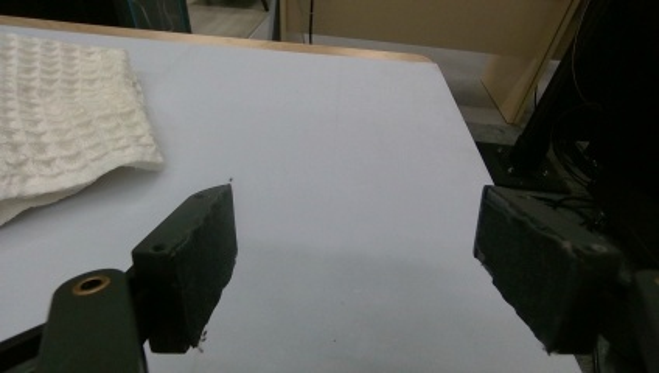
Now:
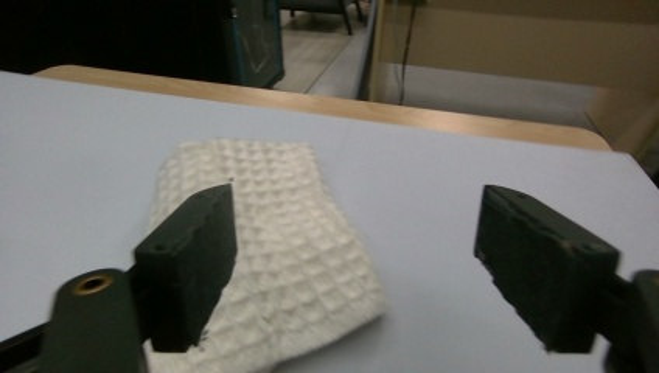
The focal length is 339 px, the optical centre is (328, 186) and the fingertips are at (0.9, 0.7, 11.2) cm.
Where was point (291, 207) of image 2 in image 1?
[84, 93]
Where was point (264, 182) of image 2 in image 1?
[57, 72]
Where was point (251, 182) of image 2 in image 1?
[37, 70]
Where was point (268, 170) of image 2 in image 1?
[65, 64]
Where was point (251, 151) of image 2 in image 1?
[48, 48]
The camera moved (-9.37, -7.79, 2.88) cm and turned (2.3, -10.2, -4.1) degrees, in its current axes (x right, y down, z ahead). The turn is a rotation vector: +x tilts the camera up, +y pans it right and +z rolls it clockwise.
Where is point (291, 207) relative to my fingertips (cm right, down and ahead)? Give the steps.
Same point in image 1: (84, 93)
Lens distortion: small
Without the rotation = (84, 93) rotated by (-2.3, 10.2, 4.1) degrees = (174, 103)
Shift in x = 174 - 291 = -117 px
Pixels from centre = 174 - 328 = -154 px
Depth = (focal length * move right - pixels from centre * move ahead) / shift = (339 * (-9.37) - (-154) * 2.88) / (-117) = (-3176.43 - (-443.52)) / (-117) = -2732.91 / (-117) = 23.4 cm
Right of the camera = (x - centre x) * depth / focal length = (291 - 328) * 23.4 / 339 = -2.6 cm
Down from the camera = (y - centre y) * depth / focal length = (207 - 186) * 23.4 / 339 = 1.4 cm
From the fingertips = (right, down, depth) - fingertips = (-2.6, 1.4, 23.4) - (0.9, 0.7, 11.2) = (-3.5, 0.7, 12.2) cm
Between the fingers? no
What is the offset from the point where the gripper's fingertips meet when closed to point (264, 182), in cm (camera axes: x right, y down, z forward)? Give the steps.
Same point in image 1: (57, 72)
Lens distortion: small
Without the rotation = (57, 72) rotated by (-2.3, 10.2, 4.1) degrees = (154, 84)
Shift in x = 154 - 264 = -110 px
Pixels from centre = 154 - 328 = -174 px
Depth = (focal length * move right - pixels from centre * move ahead) / shift = (339 * (-9.37) - (-174) * 2.88) / (-110) = (-3176.43 - (-501.12)) / (-110) = -2675.31 / (-110) = 24.3 cm
Right of the camera = (x - centre x) * depth / focal length = (264 - 328) * 24.3 / 339 = -4.6 cm
Down from the camera = (y - centre y) * depth / focal length = (182 - 186) * 24.3 / 339 = -0.3 cm
From the fingertips = (right, down, depth) - fingertips = (-4.6, -0.3, 24.3) - (0.9, 0.7, 11.2) = (-5.5, -1.0, 13.1) cm
Between the fingers? no
